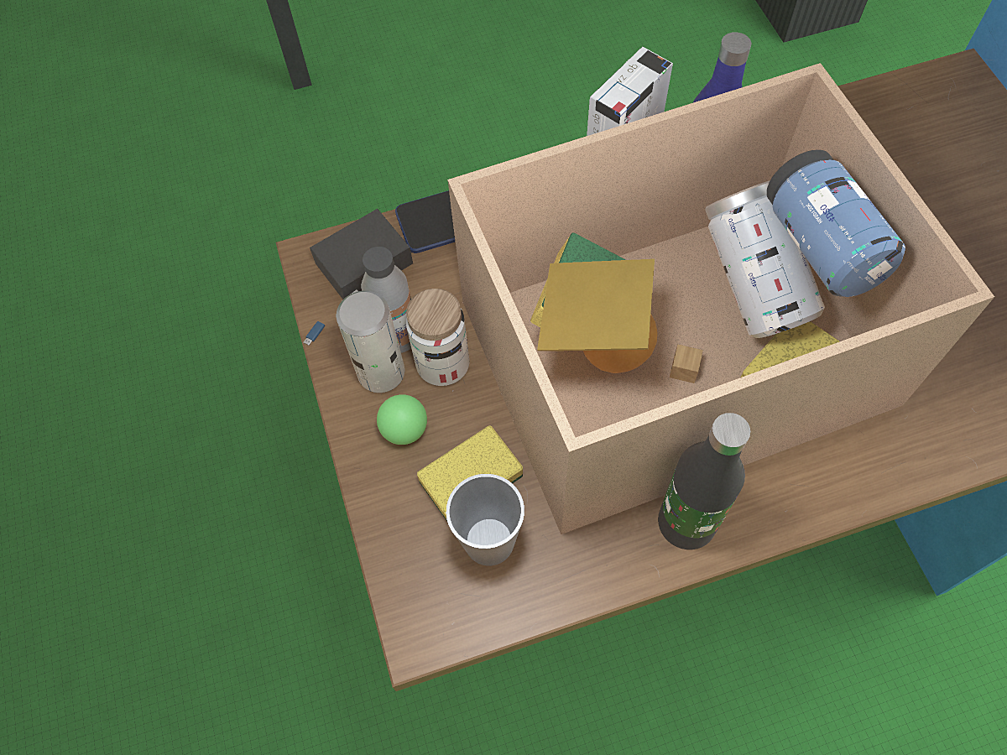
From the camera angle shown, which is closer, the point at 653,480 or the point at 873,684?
the point at 653,480

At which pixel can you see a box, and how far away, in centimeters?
(351,248), 106.0 centimeters

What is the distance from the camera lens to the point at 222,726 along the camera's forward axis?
5.484ft

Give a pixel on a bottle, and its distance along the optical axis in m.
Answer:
[705,485], 0.786 m

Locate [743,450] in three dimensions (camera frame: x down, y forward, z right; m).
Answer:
(0.073, 0.913, 0.241)

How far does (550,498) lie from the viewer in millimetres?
916

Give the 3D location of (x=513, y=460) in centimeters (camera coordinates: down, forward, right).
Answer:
(8.6, 94.5, 1.1)

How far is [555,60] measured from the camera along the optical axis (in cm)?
241.2

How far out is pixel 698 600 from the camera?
69.06 inches

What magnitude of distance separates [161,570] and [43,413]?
471mm

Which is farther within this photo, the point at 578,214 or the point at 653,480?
the point at 578,214

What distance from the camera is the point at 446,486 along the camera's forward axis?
0.93m

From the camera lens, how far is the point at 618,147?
90.4cm

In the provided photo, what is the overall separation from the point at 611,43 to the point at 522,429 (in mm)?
1785

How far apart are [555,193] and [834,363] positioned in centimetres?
32.5

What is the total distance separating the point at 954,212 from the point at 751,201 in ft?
1.13

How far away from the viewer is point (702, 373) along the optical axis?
39.73 inches

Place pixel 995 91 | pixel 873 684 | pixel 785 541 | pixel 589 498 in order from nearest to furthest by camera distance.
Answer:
pixel 589 498 < pixel 785 541 < pixel 995 91 < pixel 873 684

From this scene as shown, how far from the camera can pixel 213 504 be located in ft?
6.13
